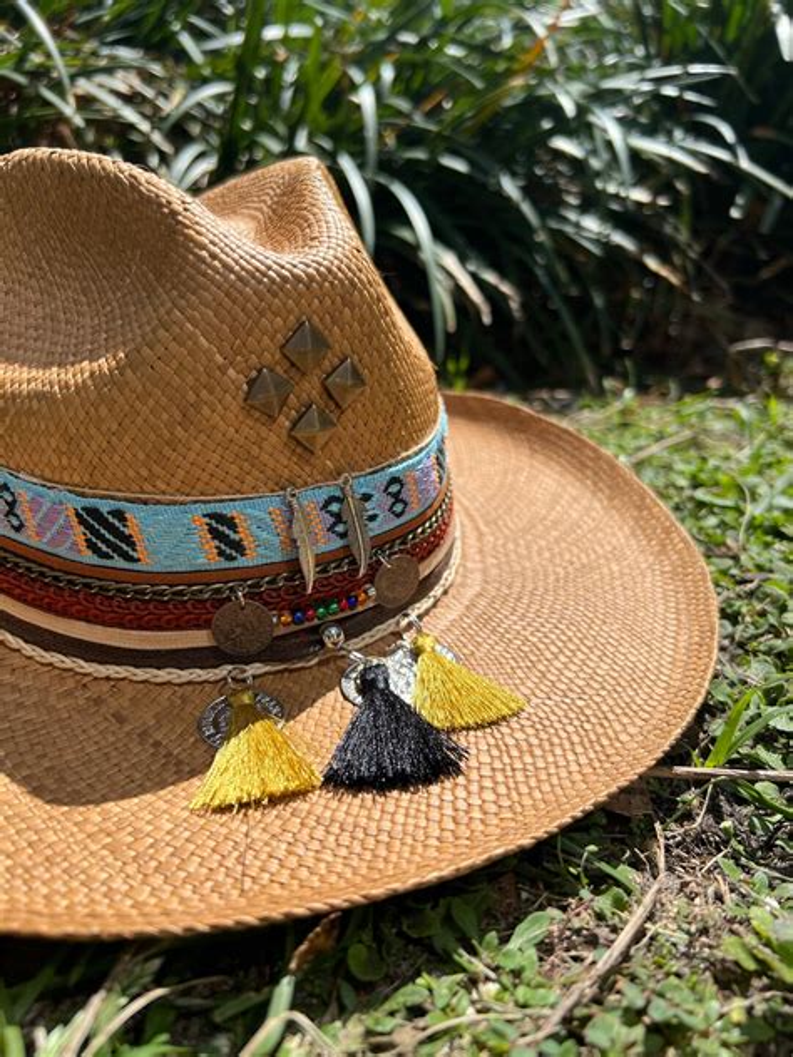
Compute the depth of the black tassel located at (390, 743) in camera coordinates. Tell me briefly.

329 mm, roughly.

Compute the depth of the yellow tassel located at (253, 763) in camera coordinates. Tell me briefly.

321 mm, roughly.

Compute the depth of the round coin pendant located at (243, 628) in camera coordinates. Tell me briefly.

337 mm, roughly.

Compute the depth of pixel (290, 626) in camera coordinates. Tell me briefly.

345 mm, roughly.

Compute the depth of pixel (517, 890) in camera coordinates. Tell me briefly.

327 mm, roughly.

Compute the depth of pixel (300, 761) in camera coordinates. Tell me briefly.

325 mm, roughly.

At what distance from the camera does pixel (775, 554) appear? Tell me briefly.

Looks like 445 mm.

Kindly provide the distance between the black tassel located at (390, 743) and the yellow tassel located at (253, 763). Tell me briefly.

Roughly 31 mm in a straight line.

